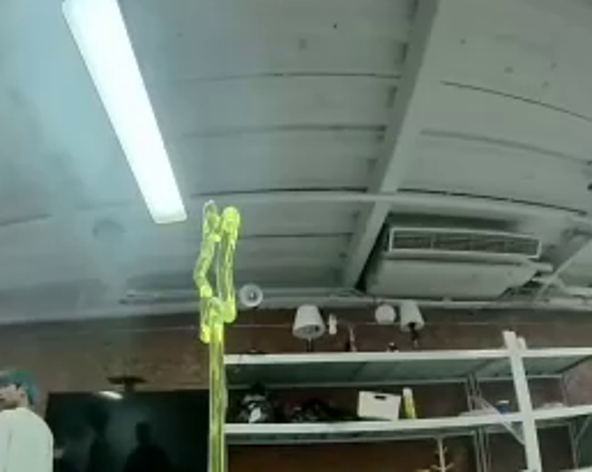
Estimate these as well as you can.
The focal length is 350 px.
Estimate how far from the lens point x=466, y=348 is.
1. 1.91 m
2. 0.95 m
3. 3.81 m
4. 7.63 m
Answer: 3
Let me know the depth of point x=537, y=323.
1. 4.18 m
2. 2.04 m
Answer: 1
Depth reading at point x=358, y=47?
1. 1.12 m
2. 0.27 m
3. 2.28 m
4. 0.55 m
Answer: 3
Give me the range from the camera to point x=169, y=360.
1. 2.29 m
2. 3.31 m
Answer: 2
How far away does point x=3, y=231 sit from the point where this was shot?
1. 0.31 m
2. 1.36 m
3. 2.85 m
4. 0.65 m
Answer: 3
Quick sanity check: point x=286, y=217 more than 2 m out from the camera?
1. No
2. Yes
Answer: 2
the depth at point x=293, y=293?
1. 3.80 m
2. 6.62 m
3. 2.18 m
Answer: 1
